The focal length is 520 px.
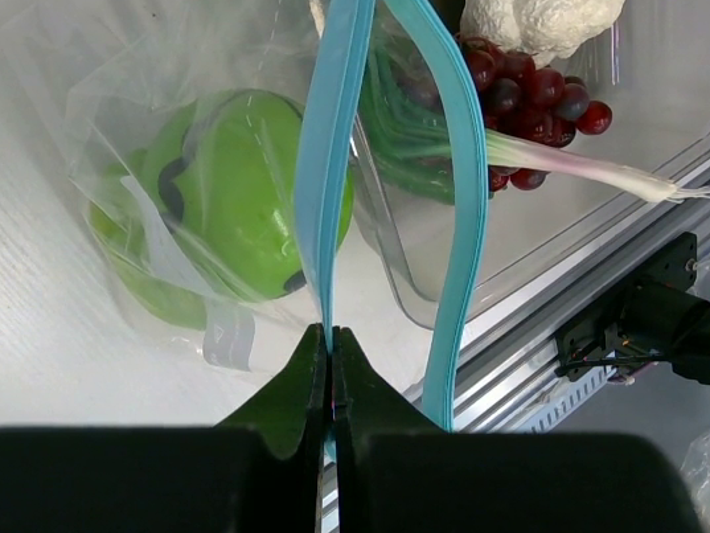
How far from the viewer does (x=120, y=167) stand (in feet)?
0.859

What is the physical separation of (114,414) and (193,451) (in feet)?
1.048

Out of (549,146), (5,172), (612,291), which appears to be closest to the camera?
(5,172)

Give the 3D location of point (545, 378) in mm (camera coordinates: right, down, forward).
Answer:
(188, 111, 512)

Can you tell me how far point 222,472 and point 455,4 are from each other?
34.7cm

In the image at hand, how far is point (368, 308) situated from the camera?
37.7 centimetres

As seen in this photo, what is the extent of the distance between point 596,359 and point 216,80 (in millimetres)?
457

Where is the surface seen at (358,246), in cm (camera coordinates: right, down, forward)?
(0.2, -1.4, 35.5)

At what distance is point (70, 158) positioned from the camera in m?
0.254

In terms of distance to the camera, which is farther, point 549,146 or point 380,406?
point 549,146

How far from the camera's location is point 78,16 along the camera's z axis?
23.7cm

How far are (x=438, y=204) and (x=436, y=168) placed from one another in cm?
5.0

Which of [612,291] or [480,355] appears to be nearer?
[480,355]

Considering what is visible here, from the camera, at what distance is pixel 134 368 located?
12.03 inches

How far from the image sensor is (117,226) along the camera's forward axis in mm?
262

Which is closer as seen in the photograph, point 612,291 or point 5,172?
point 5,172

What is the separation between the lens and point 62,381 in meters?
0.287

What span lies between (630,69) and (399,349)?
296 millimetres

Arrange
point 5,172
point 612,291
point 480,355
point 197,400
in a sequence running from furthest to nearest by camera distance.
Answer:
point 612,291 > point 480,355 > point 197,400 > point 5,172

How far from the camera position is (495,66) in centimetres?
27.6

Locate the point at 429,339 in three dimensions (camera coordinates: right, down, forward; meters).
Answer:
(0.059, 0.059, 0.419)

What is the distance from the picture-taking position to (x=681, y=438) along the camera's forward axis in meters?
0.714

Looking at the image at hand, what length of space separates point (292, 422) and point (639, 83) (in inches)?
18.55
